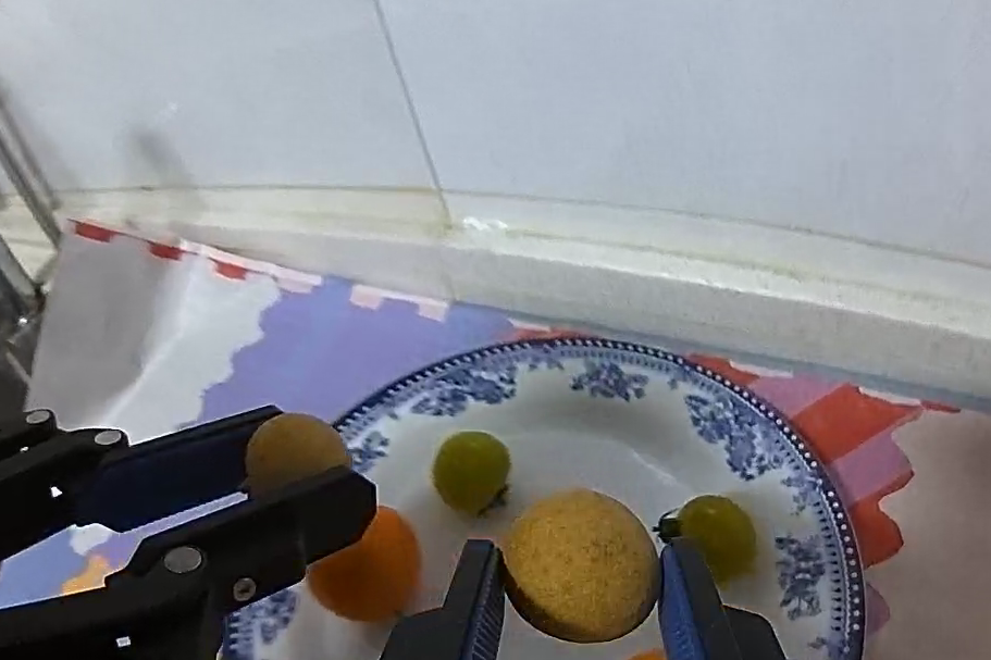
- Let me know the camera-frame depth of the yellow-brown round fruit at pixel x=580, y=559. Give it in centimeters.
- 10.4 centimeters
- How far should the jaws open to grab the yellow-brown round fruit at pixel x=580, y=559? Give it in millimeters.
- 25 millimeters
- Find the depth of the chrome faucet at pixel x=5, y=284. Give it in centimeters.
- 43.9 centimeters
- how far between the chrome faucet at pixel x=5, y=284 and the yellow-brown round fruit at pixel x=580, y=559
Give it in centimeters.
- 63.1 centimeters
